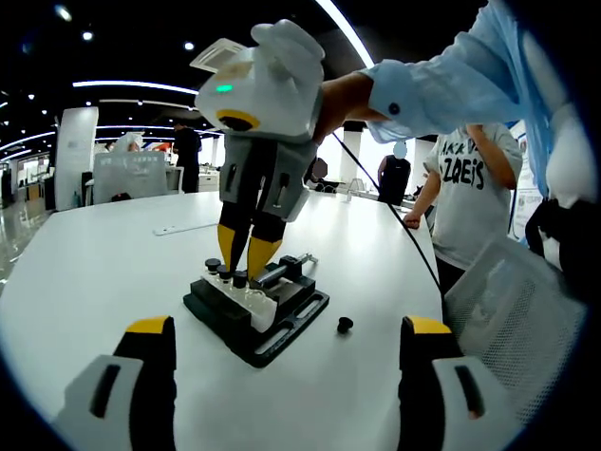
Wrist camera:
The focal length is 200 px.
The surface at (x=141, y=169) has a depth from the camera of 0.79 m.
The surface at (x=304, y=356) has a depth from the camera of 0.17 m.
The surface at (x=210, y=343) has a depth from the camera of 0.16 m.
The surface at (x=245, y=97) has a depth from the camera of 0.09 m.
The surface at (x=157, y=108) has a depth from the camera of 3.83 m.
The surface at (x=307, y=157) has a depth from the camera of 0.14 m.
